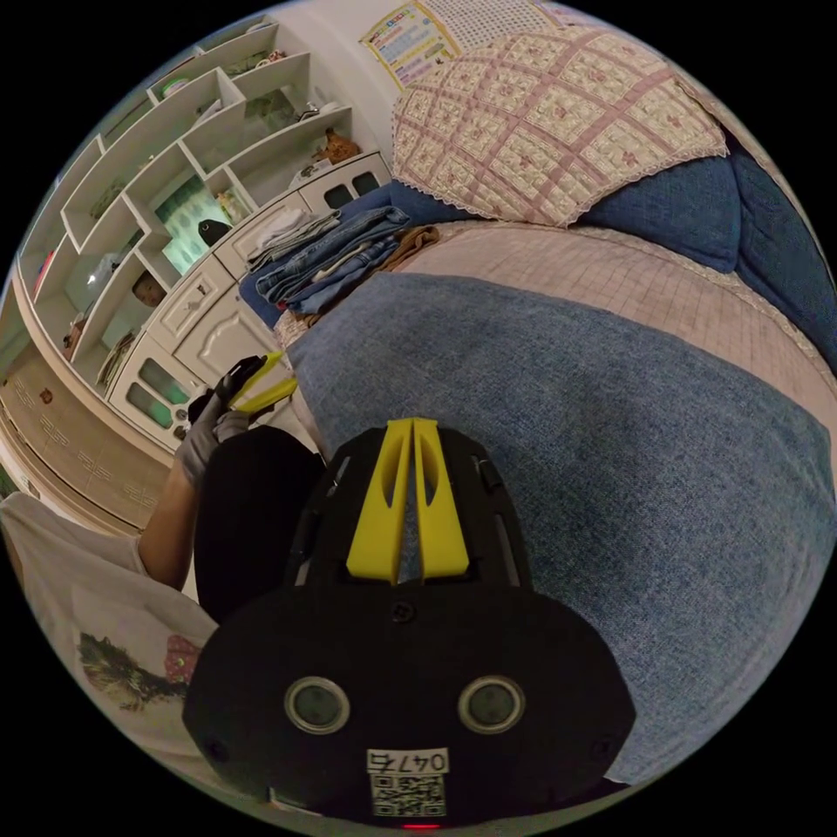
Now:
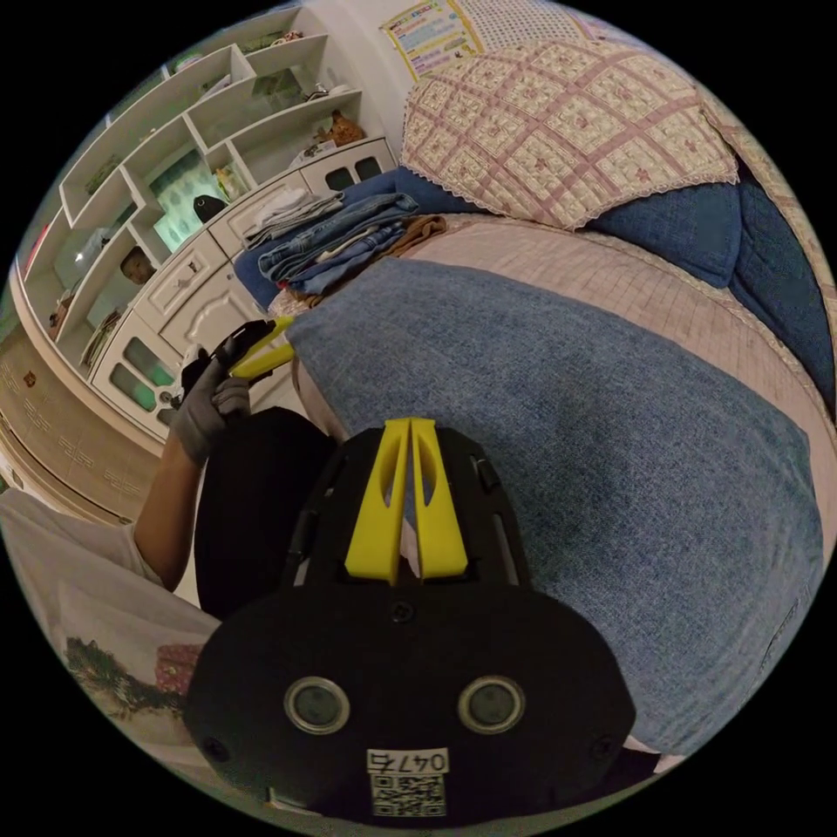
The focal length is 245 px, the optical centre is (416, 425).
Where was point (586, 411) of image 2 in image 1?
[569, 423]
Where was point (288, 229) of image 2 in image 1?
[288, 250]
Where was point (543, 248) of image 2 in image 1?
[533, 248]
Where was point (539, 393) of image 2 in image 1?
[516, 406]
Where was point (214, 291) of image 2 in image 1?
[224, 312]
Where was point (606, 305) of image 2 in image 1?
[599, 302]
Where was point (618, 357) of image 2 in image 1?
[610, 359]
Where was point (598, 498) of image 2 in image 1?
[578, 525]
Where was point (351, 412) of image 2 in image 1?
[332, 432]
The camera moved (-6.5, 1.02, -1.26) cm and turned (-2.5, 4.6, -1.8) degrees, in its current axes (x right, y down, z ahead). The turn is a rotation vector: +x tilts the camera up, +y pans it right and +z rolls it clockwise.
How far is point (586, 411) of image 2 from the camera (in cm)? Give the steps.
In image 1: (569, 423)
Lens distortion: too large to triangulate
Depth by eye ≈ 26.7 cm
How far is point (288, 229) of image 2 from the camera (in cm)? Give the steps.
In image 1: (288, 250)
Lens distortion: too large to triangulate
Depth by eye ≈ 84.2 cm
